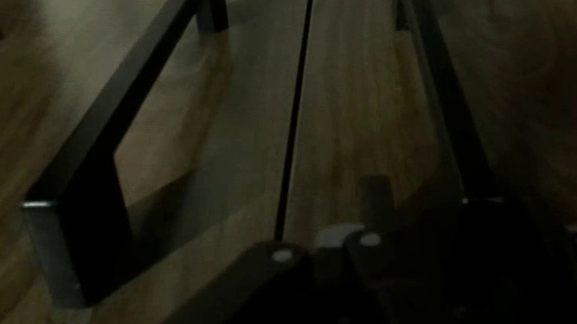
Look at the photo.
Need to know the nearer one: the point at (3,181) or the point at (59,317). the point at (59,317)
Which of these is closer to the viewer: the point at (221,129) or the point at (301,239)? the point at (301,239)
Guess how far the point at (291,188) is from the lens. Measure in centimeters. 19.9cm
